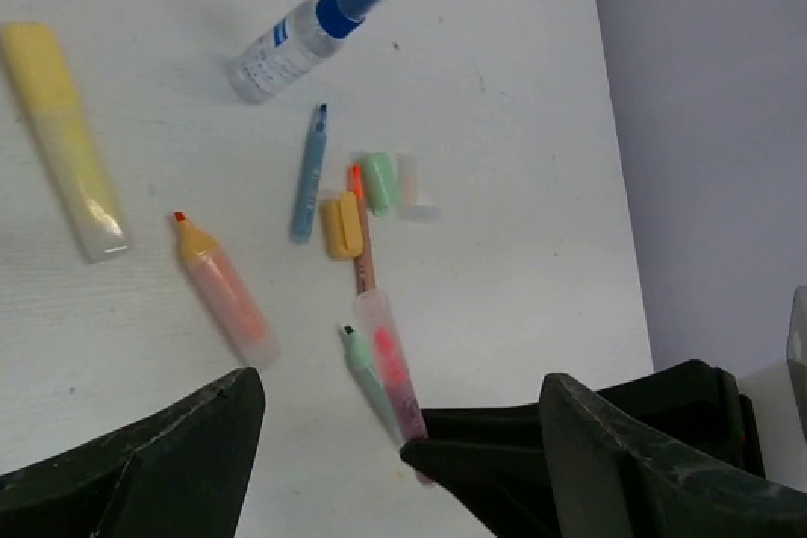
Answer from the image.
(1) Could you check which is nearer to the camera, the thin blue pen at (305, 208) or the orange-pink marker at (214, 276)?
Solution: The orange-pink marker
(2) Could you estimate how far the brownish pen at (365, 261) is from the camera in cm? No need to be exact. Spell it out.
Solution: Forty-three centimetres
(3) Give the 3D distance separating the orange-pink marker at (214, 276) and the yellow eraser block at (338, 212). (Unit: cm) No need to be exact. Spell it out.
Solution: Ten centimetres
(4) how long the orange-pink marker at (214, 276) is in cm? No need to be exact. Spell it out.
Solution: Ten centimetres
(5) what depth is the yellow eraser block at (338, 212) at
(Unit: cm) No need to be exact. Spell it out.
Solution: Forty-one centimetres
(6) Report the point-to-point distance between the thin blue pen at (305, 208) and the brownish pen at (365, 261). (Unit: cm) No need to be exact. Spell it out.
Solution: Six centimetres
